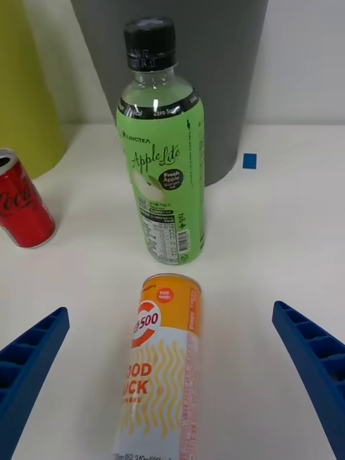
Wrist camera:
### Exceeds 12 centimetres in width: the green plastic bottle near (162, 143)?
no

### What's the depth to the light green bin near (25, 94)? Use a full sentence.
The light green bin near (25, 94) appears at a camera distance of 35.4 centimetres.

### Which one is more in the foreground, the gray bin near (223, 78) or the slim orange-and-white can near (162, 366)? Use a full sentence.
Depth-wise, of the gray bin near (223, 78) and the slim orange-and-white can near (162, 366), the nearer is the slim orange-and-white can.

### Calculate the distance from the short red can near (21, 209) to the slim orange-and-white can near (162, 366). Use a full sentence.
Between the short red can near (21, 209) and the slim orange-and-white can near (162, 366), the distance is 21.3 centimetres.

### How long is the green plastic bottle near (162, 143) in actual size? Use a full sentence.
Based on the photo, the length of the green plastic bottle near (162, 143) is estimated at 20.5 centimetres.

